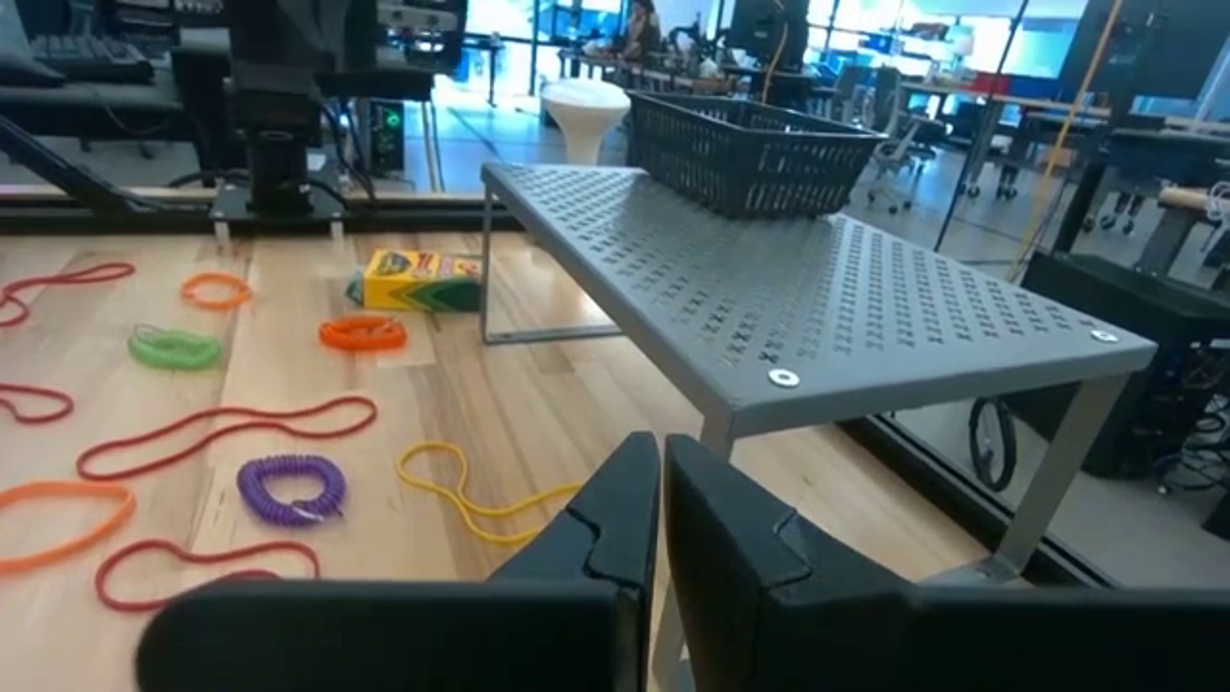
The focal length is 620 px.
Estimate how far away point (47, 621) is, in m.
0.238
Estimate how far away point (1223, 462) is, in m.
1.975
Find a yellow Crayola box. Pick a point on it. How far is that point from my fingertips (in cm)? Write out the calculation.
Where the fingertips would meet: pixel (670, 455), depth ~ 10.9 cm
Yellow Crayola box: pixel (412, 279), depth ~ 51.6 cm
Ahead = object depth - fingertip depth = 51.6 - 10.9 = 40.7 cm
Right of the fingertips ~ -17.4 cm
Down from the fingertips ~ -7.7 cm
Straight-line distance = sqrt(ahead**2 + right**2 + down**2) = sqrt(40.7**2 + (-17.4)**2 + (-7.7)**2) = 44.9 cm
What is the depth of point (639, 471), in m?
0.086
